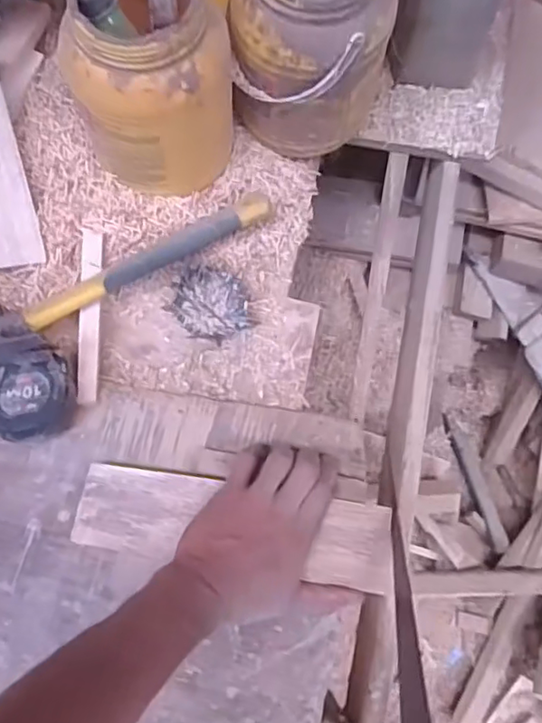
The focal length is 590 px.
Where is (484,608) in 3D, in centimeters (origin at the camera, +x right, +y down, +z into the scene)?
(38.2, 44.3, 109.1)

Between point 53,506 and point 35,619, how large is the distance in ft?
0.320

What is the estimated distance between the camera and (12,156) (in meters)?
0.614

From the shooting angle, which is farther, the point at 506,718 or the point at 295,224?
the point at 506,718

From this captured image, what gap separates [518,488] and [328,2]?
100.2cm

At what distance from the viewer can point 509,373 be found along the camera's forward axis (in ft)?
3.899

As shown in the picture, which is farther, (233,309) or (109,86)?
(233,309)

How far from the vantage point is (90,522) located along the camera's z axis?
525 millimetres

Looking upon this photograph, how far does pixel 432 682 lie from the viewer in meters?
1.073

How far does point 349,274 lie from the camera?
1.037 metres

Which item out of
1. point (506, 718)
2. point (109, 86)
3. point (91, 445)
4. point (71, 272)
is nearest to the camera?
point (109, 86)

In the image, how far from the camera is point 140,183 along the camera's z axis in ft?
2.040

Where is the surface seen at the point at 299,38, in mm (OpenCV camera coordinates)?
(24, -287, 512)

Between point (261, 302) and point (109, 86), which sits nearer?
point (109, 86)

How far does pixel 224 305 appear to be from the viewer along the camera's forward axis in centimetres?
61.5

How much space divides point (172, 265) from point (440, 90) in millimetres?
384

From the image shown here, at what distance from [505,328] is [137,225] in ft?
2.184

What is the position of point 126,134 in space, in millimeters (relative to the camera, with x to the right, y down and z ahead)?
(-136, -213, 537)

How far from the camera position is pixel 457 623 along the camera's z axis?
1073 mm

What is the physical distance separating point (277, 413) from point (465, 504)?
723 mm

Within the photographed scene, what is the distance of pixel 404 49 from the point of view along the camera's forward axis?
663 mm

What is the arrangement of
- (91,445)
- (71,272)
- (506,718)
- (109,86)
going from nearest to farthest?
(109,86), (91,445), (71,272), (506,718)

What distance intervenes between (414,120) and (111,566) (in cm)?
59.5
